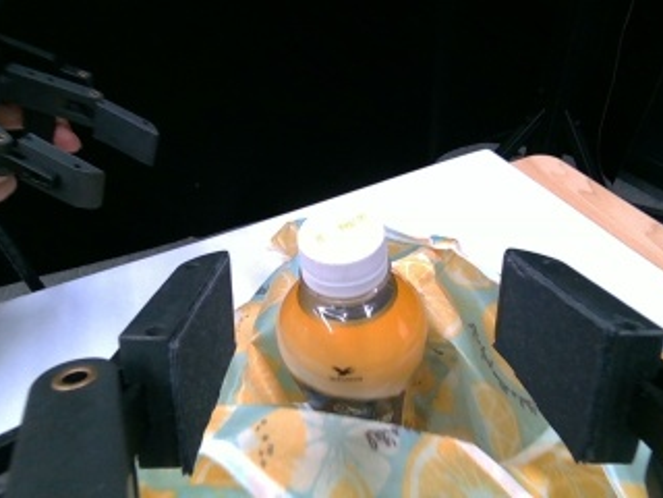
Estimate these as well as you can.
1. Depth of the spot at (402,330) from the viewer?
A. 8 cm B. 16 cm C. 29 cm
B
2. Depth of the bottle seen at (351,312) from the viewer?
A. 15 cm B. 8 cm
A
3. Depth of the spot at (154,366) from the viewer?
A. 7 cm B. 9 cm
A
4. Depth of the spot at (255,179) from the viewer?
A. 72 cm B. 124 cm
B
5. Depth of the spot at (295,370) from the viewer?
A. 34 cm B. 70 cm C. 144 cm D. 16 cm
D
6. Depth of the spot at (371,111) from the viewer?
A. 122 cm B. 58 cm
A
